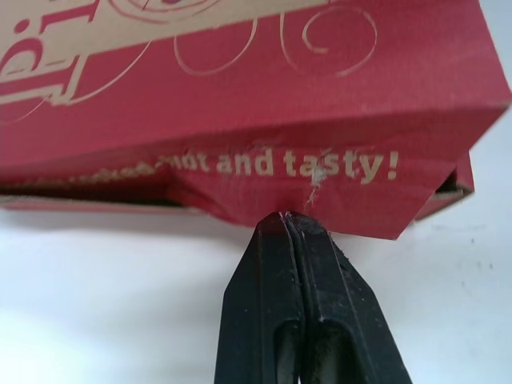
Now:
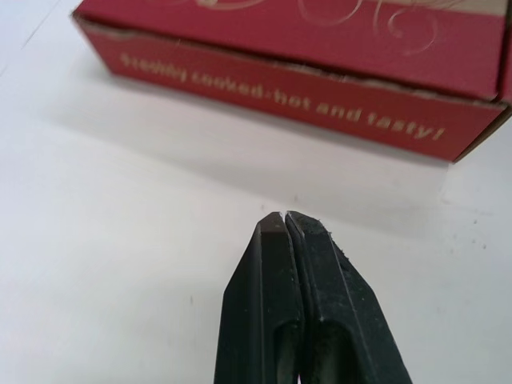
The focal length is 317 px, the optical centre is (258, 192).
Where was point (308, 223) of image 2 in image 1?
on the gripper
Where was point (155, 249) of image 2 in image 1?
out of view
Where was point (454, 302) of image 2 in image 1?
out of view
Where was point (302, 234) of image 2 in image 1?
on the gripper
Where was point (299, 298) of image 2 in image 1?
on the gripper
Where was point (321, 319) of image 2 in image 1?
on the gripper
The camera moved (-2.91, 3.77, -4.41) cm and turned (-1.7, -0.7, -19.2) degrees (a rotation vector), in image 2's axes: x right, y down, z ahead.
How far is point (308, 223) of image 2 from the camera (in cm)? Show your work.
Same point in image 1: it moves with the camera, so can't triangulate
Estimated depth ~ 8.1 cm
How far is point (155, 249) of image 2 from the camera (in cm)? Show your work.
Same point in image 1: out of view, so can't triangulate
Estimated depth ~ 15.0 cm
